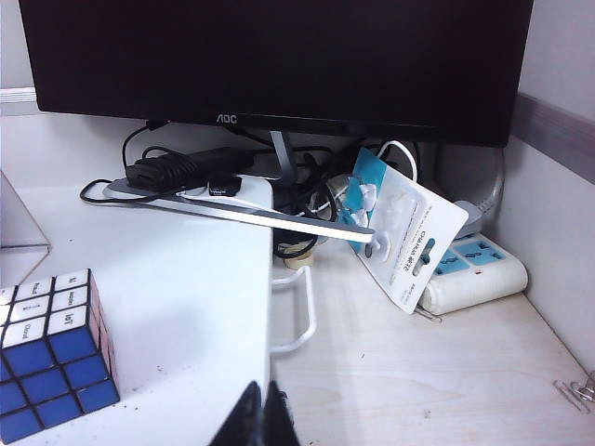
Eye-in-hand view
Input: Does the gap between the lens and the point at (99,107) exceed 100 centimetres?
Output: No.
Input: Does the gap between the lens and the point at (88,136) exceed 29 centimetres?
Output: Yes.
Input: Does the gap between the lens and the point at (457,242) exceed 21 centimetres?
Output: Yes.
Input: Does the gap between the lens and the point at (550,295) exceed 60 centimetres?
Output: No.
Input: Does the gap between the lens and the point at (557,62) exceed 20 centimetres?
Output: Yes.
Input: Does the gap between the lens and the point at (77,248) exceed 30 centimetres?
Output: Yes.
